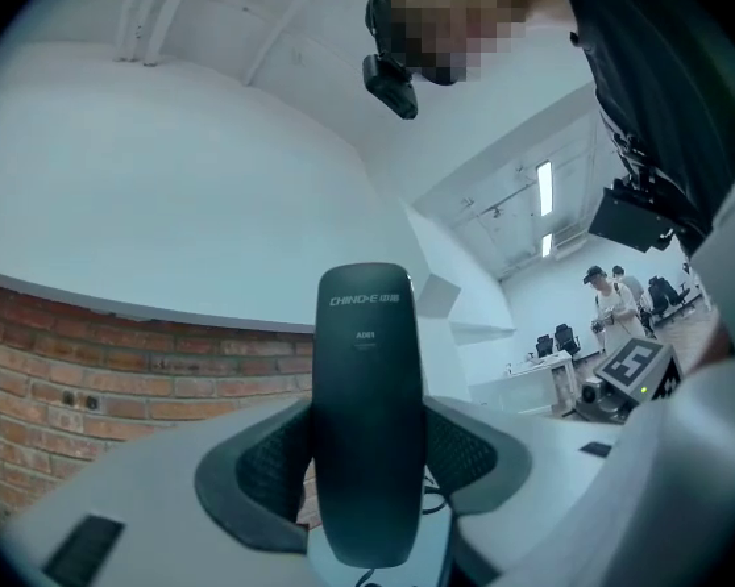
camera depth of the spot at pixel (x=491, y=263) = 4.5 metres
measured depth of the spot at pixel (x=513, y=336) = 4.9 metres
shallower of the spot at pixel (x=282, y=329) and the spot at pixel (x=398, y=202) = the spot at pixel (x=282, y=329)
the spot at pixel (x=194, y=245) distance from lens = 0.4 metres
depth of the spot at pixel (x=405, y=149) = 1.2 metres
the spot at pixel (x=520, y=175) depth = 2.1 metres
